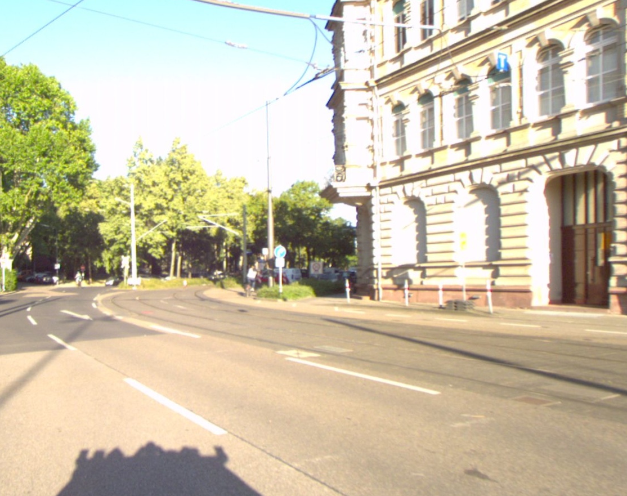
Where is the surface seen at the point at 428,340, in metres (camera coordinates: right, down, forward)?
(2.26, 2.06, 12.22)

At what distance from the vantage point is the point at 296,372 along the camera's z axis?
820 centimetres

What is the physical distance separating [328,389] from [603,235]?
13.9 meters

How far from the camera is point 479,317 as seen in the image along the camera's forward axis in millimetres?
17883

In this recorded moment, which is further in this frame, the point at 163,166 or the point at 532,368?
the point at 163,166

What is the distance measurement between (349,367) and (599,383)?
3.21 meters

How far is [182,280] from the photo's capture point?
5840 centimetres

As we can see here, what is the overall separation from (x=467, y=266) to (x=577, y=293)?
313 centimetres

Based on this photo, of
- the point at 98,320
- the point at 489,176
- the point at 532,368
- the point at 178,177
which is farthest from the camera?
the point at 178,177

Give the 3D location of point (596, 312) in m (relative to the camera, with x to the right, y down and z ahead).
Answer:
(7.39, 1.88, 16.96)

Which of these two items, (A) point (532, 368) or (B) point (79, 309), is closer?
(A) point (532, 368)

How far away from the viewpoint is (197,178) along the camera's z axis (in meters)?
59.8

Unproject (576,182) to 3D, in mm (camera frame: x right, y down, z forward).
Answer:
(7615, -1956, 19039)

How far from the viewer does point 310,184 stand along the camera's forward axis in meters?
83.6

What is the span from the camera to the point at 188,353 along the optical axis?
983 cm

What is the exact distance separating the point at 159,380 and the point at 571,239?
15.5 m

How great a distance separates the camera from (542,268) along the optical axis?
18.6 m

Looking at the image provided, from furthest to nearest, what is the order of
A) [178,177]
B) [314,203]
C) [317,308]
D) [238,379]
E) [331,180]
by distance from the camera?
1. [314,203]
2. [178,177]
3. [331,180]
4. [317,308]
5. [238,379]

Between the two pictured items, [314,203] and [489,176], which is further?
[314,203]

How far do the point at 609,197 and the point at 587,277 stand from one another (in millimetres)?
2412

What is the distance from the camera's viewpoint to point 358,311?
2089 cm

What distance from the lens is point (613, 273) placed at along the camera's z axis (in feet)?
55.2

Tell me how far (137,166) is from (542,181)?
45.5 m
